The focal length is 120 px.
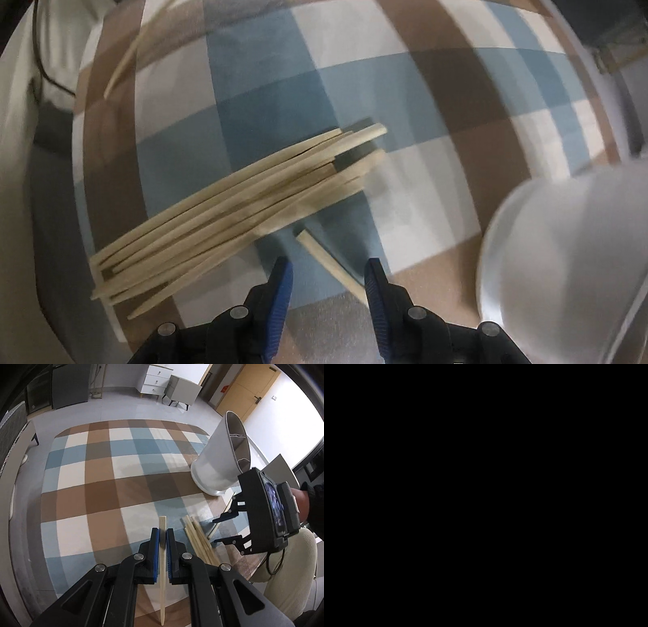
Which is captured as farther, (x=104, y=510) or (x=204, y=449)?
(x=204, y=449)

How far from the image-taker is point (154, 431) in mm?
341

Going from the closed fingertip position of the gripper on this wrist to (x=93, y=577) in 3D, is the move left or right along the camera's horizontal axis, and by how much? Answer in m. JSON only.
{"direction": "left", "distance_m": 0.036}

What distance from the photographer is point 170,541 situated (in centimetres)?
9.6

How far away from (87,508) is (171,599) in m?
0.211

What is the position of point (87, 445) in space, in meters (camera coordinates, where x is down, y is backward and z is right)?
(-0.140, -0.245, -0.181)

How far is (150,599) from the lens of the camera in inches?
6.06

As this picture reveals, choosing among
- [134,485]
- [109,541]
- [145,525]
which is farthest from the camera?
[134,485]

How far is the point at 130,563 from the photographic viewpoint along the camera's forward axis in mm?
66

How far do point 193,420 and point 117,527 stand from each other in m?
1.635

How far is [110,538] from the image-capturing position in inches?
7.16

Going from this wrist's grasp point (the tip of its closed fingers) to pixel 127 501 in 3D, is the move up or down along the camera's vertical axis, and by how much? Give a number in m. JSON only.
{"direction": "up", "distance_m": 0.037}

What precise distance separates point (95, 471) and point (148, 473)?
113 millimetres

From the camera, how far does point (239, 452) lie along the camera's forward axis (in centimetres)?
23.9

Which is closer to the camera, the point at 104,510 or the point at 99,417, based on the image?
the point at 104,510

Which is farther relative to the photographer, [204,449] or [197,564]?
[204,449]

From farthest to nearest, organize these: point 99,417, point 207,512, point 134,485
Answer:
point 99,417 → point 207,512 → point 134,485

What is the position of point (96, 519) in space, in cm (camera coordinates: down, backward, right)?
(2.9, -18.6, -10.8)

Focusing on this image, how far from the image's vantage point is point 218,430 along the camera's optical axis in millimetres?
184

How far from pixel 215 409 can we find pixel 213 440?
3114 millimetres

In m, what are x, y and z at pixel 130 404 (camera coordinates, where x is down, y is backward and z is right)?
(-1.144, -1.099, -0.361)

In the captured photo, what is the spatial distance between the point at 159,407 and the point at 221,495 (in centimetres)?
153.5

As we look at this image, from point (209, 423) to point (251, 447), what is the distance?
3.793ft

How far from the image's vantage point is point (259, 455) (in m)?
1.804

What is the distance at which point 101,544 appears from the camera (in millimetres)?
172

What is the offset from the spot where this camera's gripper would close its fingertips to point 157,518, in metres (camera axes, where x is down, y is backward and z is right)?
(-0.006, -0.092, -0.006)

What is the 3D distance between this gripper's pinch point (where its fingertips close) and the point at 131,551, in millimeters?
83
